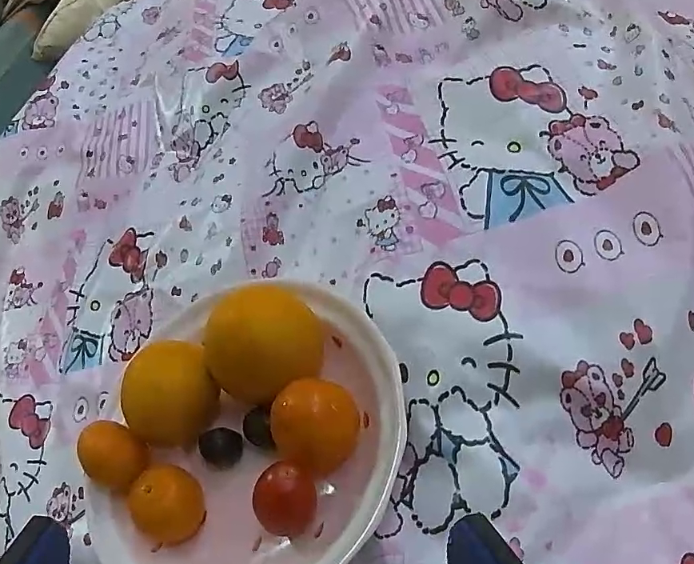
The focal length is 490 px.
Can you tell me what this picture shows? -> A plate of round fruit in orange, red and dark colours sits on a pink and white cartoon-patterned cover.
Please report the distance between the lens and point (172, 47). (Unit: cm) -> 49.9 cm
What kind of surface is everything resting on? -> It is a surface covered with a shiny pink and white sheet printed with cartoon cats and bears.
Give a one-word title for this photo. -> Fruit
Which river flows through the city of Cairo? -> The Nile
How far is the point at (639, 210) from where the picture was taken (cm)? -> 21.9 cm
